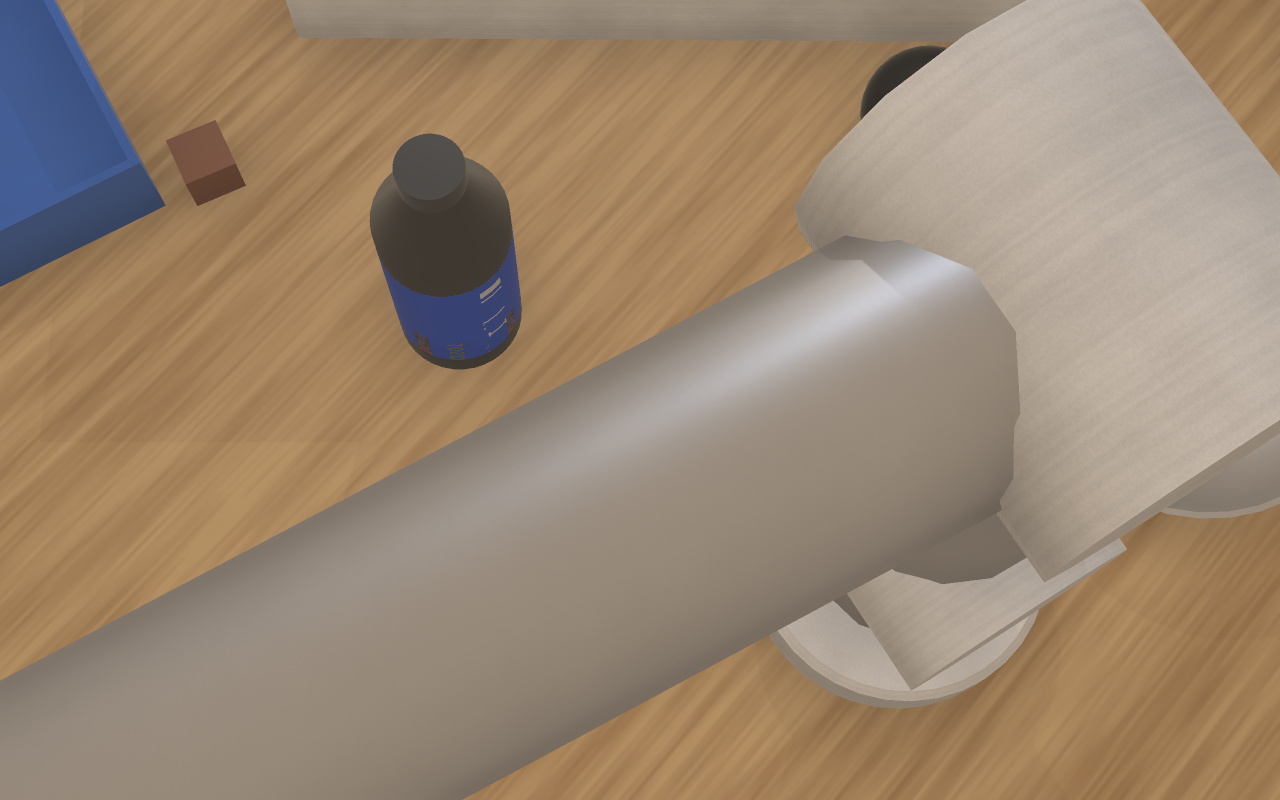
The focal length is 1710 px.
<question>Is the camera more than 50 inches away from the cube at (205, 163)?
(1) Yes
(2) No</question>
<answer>(2) No</answer>
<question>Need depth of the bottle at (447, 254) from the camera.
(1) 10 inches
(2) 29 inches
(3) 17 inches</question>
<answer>(2) 29 inches</answer>
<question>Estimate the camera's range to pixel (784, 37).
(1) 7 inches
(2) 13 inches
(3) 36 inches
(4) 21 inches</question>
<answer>(3) 36 inches</answer>
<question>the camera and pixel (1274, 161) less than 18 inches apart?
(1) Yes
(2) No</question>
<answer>(2) No</answer>
